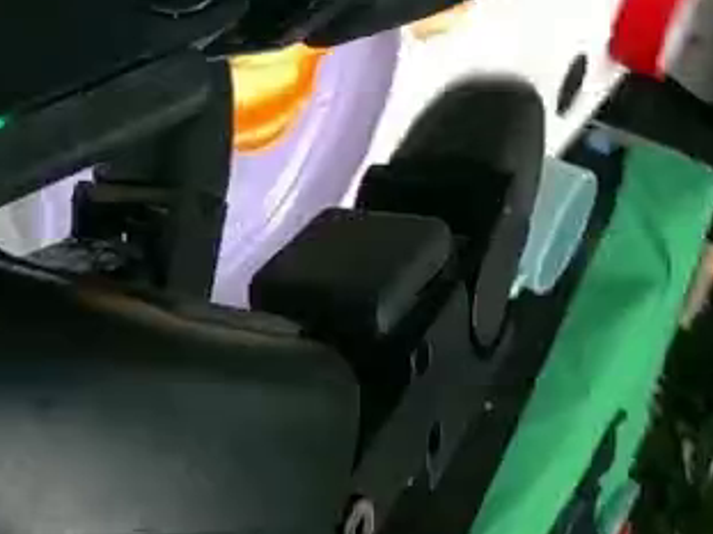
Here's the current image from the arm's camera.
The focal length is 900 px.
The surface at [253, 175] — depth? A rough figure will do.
38 cm.
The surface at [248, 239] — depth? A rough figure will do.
39 cm.
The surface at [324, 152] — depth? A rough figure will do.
41 cm.
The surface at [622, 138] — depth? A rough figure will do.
118 cm.
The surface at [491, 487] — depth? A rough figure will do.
92 cm.
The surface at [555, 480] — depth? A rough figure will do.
96 cm.
